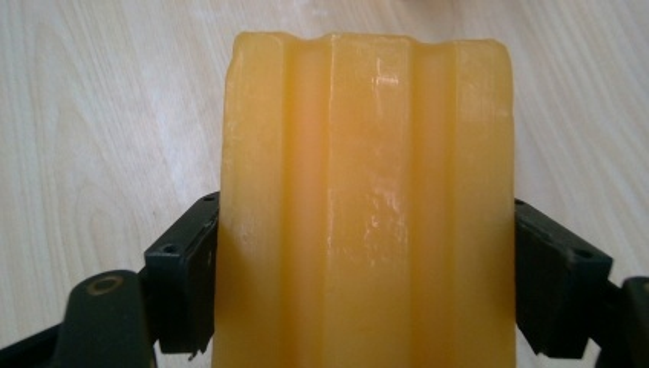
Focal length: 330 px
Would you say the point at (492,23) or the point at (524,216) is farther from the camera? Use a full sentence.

For the point at (492,23) versus the point at (524,216), the deeper object is the point at (492,23).

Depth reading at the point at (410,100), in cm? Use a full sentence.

The camera's distance to the point at (410,100) comes out to 7.6 cm.

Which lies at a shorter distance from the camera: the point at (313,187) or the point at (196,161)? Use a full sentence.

Between the point at (313,187) and the point at (196,161), the one that comes first in depth is the point at (313,187).

